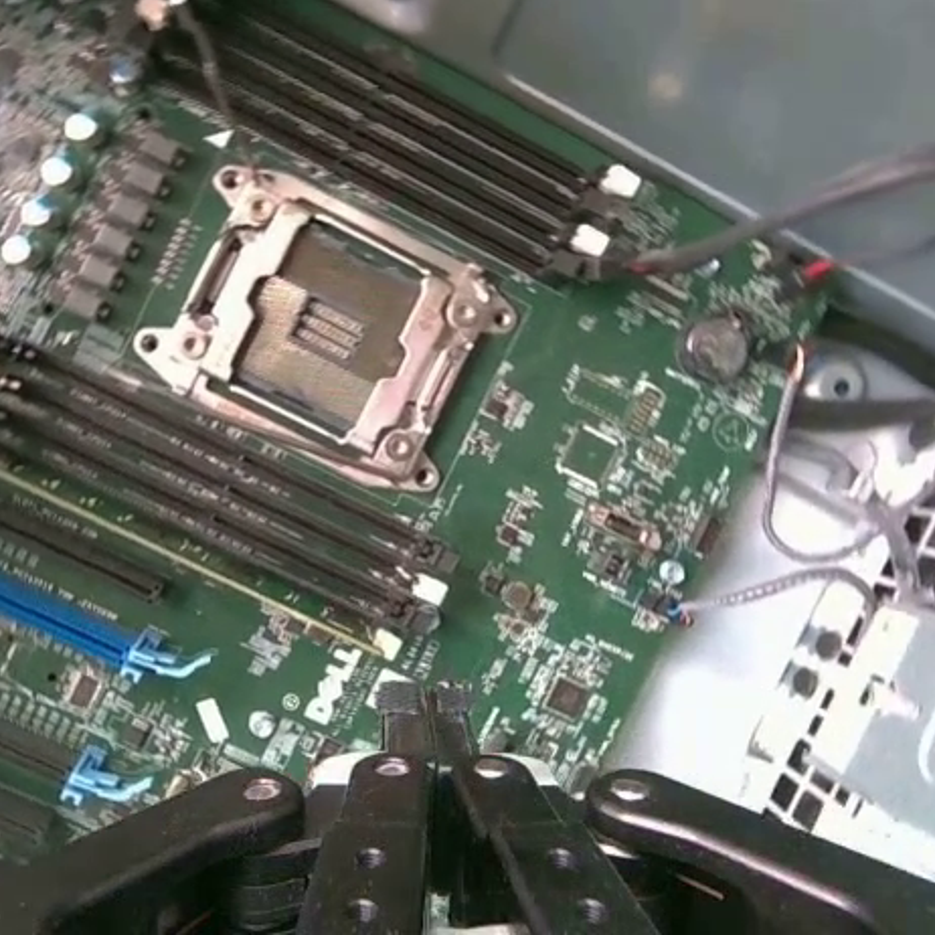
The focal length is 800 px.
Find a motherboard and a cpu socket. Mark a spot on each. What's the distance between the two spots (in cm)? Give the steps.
Motherboard: at (229, 399), depth ≈ 24.6 cm
Cpu socket: at (328, 328), depth ≈ 24.8 cm
Gap in the image plane ≈ 3.8 cm
Depth gap = 24.8 - 24.6 = 0.2 cm
Total distance = √(gap in the image plane² + depth gap²) = √(3.8² + 0.2²) = 3.8 cm
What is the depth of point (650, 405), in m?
0.259
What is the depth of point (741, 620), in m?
0.275
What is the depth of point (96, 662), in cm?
24.8
